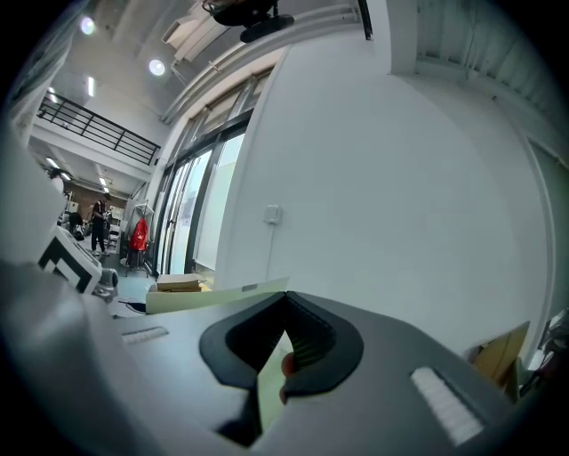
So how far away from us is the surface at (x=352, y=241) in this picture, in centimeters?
Estimated at 50.1 cm.

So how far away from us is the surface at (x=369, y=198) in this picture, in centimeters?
Estimated at 49.8 cm.

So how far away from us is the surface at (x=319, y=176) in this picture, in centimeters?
Estimated at 61.1 cm.

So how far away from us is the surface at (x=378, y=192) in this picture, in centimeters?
Estimated at 48.5 cm.

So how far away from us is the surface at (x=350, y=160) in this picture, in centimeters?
Estimated at 55.6 cm.

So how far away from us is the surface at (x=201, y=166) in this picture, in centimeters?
Estimated at 183.5 cm.

